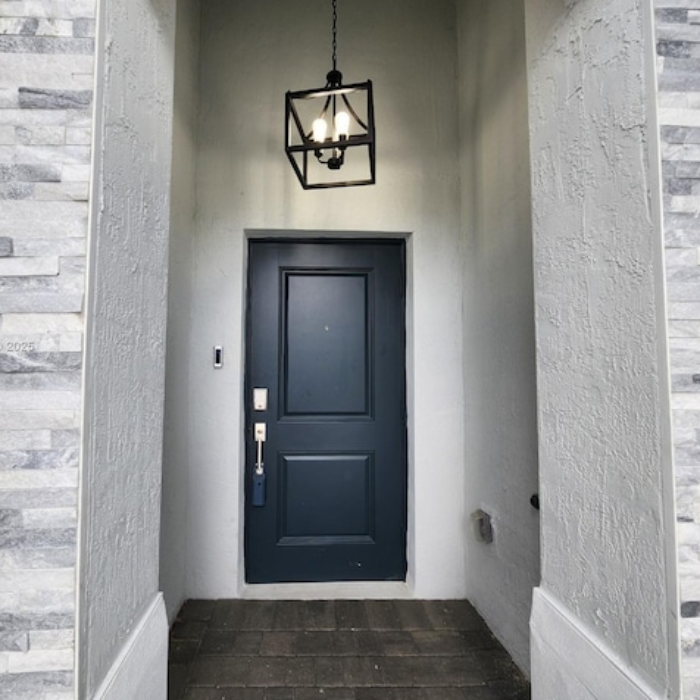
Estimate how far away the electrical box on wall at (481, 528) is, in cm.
199.1
